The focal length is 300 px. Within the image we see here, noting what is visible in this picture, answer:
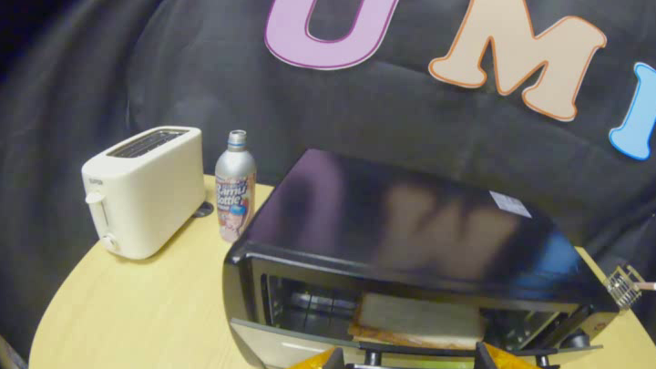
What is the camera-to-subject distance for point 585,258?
55.1 centimetres

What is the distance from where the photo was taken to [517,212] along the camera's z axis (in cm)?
28.9

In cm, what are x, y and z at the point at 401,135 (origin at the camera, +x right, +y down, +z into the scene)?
(14.4, -11.8, 59.4)

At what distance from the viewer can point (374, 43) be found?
526 mm

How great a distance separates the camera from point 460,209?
0.880 feet

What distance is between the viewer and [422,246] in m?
0.20

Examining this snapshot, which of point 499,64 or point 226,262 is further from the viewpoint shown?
point 499,64

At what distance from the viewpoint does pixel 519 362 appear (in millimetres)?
89

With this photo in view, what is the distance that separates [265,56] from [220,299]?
53.2 cm

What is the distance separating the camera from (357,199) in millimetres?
255

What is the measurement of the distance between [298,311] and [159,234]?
265 mm

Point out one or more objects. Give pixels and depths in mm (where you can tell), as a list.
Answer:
- wooden table [125, 333]
- toaster oven [407, 261]: 182 mm

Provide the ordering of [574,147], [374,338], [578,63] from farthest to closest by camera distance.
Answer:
1. [574,147]
2. [578,63]
3. [374,338]

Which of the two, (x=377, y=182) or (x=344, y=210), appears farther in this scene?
(x=377, y=182)

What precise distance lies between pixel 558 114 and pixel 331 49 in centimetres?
49.9

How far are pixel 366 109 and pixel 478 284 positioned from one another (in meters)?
0.49

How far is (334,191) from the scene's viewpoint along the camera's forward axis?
0.26 metres

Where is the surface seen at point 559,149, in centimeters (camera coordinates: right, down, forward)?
(49.7, -11.6, 51.6)
